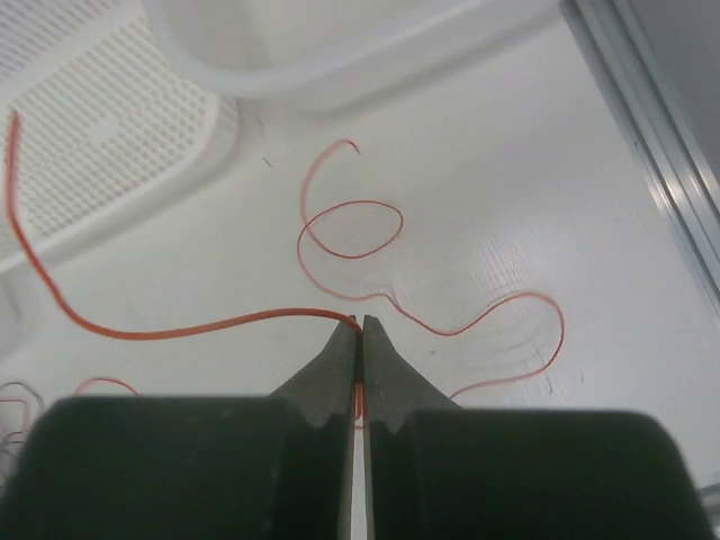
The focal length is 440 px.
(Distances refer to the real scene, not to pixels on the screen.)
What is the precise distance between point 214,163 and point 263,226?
0.076 m

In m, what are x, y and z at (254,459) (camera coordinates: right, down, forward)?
(-0.008, 0.013, 0.031)

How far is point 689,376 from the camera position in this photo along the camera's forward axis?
369 mm

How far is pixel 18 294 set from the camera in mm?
512

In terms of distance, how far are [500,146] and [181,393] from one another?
41.1cm

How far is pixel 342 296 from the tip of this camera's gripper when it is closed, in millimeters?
278

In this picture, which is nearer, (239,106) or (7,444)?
(239,106)

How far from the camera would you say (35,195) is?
1.621 feet

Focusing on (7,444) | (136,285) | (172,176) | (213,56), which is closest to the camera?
(213,56)

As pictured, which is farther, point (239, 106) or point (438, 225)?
point (239, 106)

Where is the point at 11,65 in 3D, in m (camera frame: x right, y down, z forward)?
(-0.382, -0.225, 0.471)

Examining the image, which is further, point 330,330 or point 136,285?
point 136,285

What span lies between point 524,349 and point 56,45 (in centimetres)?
57.7

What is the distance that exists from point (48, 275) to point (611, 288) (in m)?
0.596

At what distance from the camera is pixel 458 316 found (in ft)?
1.328

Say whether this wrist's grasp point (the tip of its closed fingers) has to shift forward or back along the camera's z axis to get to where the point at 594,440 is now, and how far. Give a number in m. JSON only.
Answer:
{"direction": "back", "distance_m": 0.118}

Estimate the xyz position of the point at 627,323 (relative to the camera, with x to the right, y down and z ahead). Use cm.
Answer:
(23.1, 4.4, 37.7)

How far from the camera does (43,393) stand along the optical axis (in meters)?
0.519

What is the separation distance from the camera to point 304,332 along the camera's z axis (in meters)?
0.438

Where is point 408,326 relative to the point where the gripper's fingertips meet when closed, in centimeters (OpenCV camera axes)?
(4.6, 3.3, 26.6)

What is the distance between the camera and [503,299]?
395 mm

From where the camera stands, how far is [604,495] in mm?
29

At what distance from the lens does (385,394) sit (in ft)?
0.262

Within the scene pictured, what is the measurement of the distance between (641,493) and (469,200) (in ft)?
1.262

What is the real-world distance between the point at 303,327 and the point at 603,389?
28.2cm

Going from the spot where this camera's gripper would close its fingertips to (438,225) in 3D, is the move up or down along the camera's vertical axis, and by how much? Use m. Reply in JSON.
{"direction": "up", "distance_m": 0.061}

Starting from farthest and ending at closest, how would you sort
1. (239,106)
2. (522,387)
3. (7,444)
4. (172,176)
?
(7,444) > (239,106) > (522,387) > (172,176)
